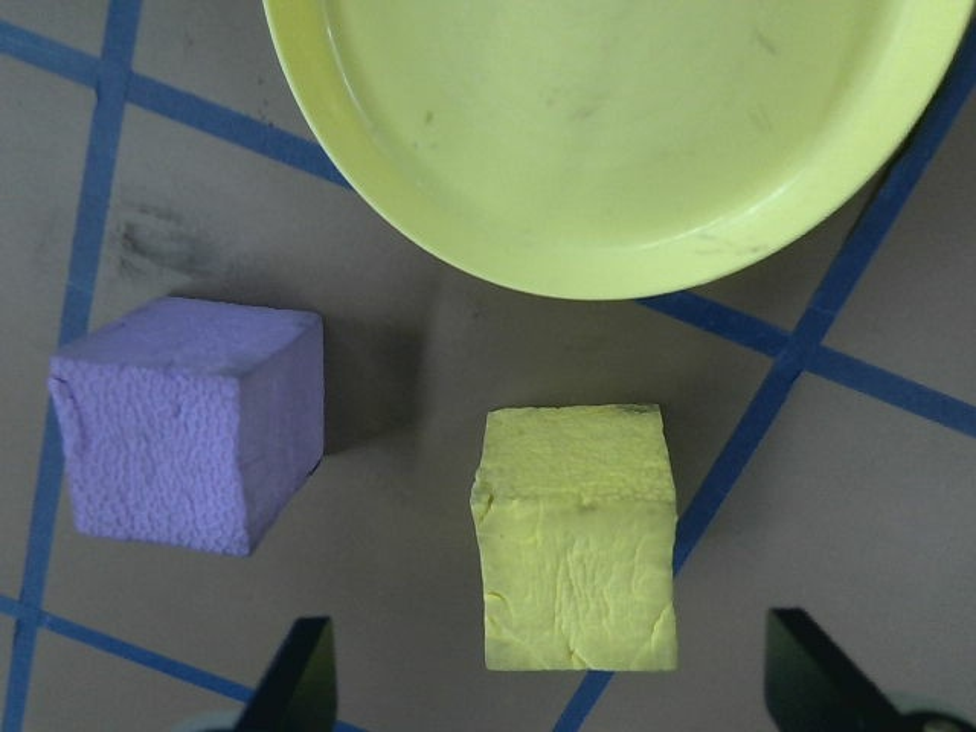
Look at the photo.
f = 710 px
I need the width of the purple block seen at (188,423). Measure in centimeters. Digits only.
8.6
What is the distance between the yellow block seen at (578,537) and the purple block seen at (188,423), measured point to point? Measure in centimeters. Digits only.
11.2
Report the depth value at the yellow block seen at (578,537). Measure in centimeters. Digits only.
19.7
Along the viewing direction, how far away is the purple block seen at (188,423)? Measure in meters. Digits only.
0.194
